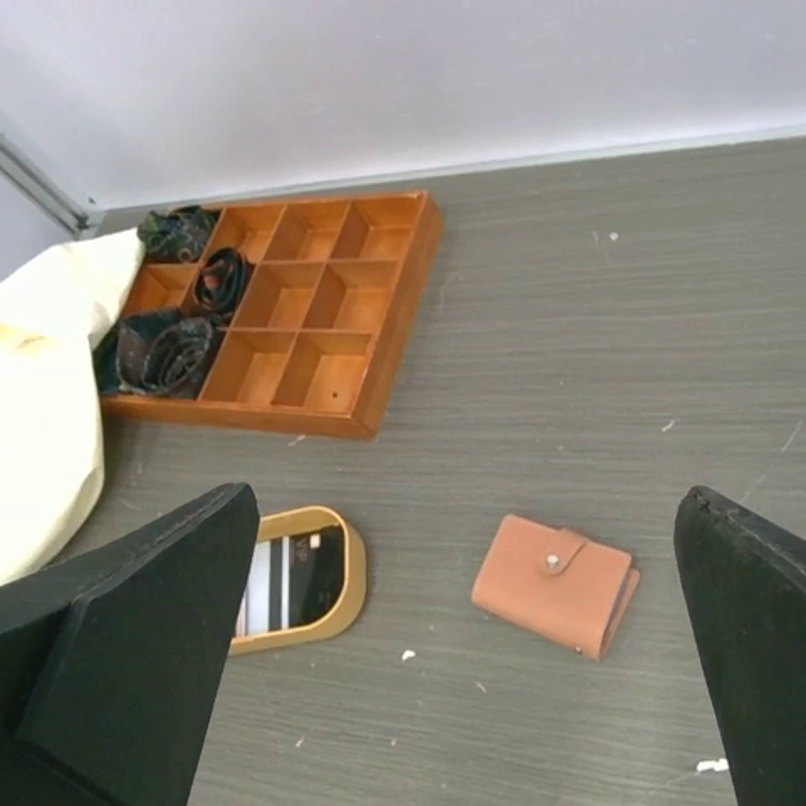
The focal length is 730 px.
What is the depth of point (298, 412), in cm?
65.2
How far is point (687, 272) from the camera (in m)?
0.643
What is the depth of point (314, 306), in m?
0.728
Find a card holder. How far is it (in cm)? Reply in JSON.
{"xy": [554, 583], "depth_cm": 53.1}
